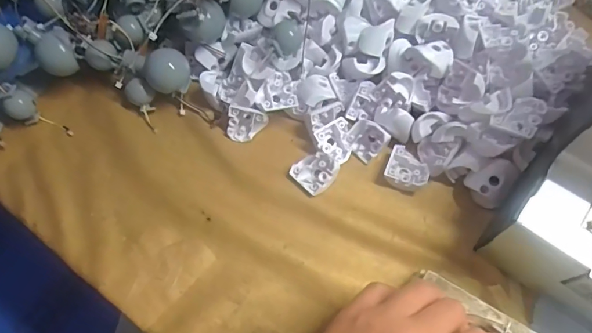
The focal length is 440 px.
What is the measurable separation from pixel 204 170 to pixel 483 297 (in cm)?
23.2

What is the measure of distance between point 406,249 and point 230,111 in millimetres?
176

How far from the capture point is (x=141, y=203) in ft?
1.162

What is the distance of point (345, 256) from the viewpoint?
0.327 m

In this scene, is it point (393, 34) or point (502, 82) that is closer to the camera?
point (502, 82)

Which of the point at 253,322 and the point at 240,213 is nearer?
the point at 253,322

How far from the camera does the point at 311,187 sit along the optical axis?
346mm

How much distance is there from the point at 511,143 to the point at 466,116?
0.038 metres

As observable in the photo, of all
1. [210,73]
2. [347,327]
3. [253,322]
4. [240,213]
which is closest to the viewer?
[347,327]

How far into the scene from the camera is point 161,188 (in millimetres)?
360

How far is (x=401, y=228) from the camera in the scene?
33.4 cm

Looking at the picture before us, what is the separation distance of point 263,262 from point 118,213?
0.408 feet

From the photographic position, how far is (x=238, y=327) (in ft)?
1.022

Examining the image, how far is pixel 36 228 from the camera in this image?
13.91 inches

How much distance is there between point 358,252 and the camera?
32.8cm

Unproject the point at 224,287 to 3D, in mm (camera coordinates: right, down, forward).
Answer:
(-52, 88, 321)

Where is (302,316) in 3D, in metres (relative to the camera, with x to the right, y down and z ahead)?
(0.004, 0.106, 0.311)

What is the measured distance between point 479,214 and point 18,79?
41.9 centimetres

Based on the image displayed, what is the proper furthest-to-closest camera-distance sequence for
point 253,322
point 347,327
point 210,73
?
point 210,73
point 253,322
point 347,327

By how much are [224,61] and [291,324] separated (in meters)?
0.228

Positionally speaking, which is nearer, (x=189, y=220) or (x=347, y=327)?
(x=347, y=327)

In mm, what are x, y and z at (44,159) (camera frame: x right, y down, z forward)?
(-216, -6, 378)

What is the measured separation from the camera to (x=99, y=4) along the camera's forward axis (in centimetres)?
37.9
